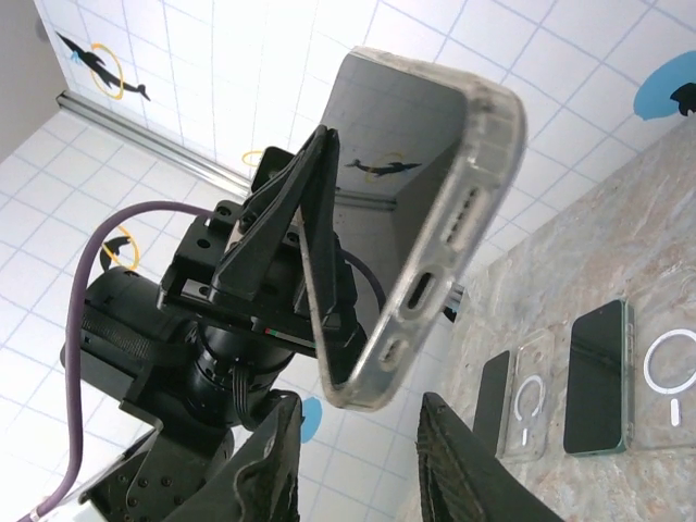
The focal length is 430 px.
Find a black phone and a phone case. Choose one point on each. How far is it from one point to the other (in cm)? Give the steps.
Black phone: at (494, 397), depth ≈ 55.3 cm
Phone case: at (527, 412), depth ≈ 48.3 cm
Difference in the image plane ≈ 1.6 cm
Depth difference = 55.3 - 48.3 = 7.0 cm
Straight-line distance = √(difference in the image plane² + depth difference²) = √(1.6² + 7.0²) = 7.2 cm
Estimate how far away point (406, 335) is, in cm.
8.4
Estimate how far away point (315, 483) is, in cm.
73.8
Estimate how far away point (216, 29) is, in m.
0.631
